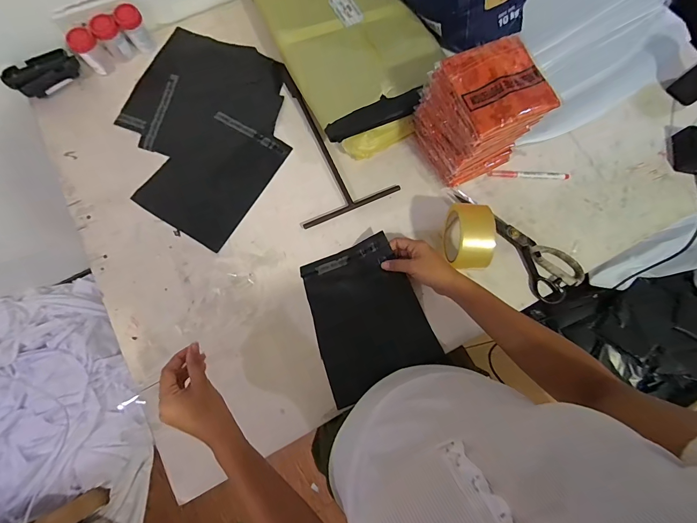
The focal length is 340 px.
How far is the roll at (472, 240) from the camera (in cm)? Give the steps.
Opposite edges: (469, 203), (469, 269)
True size across the view: about 10.5 cm
Apparent size = 269 - 203 = 66 px
Distance from the camera = focal length * true size / apparent size = 340 * 10.5 / 66 = 54.1 cm
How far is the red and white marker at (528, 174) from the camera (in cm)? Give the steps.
Opposite edges: (488, 173), (570, 176)
True size across the view: about 14.6 cm
Apparent size = sqrt((570 - 488)^2 + (176 - 173)^2) = 82 px
Distance from the camera = focal length * true size / apparent size = 340 * 14.6 / 82 = 60.5 cm
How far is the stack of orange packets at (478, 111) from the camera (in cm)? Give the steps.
Opposite edges: (419, 147), (539, 70)
True size across the view: about 23.0 cm
Apparent size = sqrt((539 - 419)^2 + (147 - 70)^2) = 143 px
Distance from the camera = focal length * true size / apparent size = 340 * 23.0 / 143 = 54.7 cm
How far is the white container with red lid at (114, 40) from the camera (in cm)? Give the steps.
Opposite edges: (96, 15), (127, 60)
True size across the view: about 10.0 cm
Apparent size = sqrt((127 - 96)^2 + (60 - 15)^2) = 55 px
Distance from the camera = focal length * true size / apparent size = 340 * 10.0 / 55 = 61.8 cm
